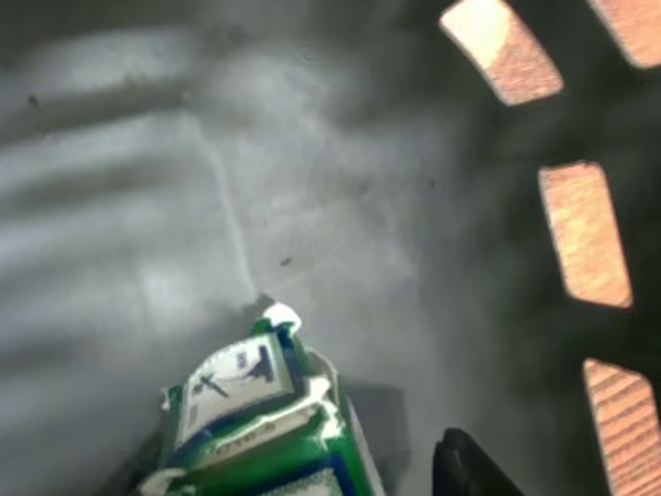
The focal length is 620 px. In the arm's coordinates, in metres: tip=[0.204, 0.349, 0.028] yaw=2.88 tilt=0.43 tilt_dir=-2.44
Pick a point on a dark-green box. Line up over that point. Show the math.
Dark-green box: pixel (264, 495)
Where the gripper would land: (305, 464)
Error right in the picture ≈ -0.010 m
Error up in the picture ≈ 0.005 m, ignoring height (the point only appears below the landing spot because of the viewpoint)
Picture right, in the arm's axes = (cos(yaw), sin(yaw)) = (cos(2.88), sin(2.88)) = (-0.966, 0.259)
Picture up, in the arm's axes = (-sin(yaw), cos(yaw)) = (-0.259, -0.966)
Move = error right · picture right + error up · picture up = -0.010 · (-0.966, 0.259) + 0.005 · (-0.259, -0.966) = (0.008, -0.007) m
Goal = tip + move = (0.204, 0.349) + (0.008, -0.007) = (0.212, 0.342) m
Distance to move = √(0.008² + (-0.007)²) = 0.011 m
Already lined up (within 0.02 m)? 0.011 < 0.02, so yes
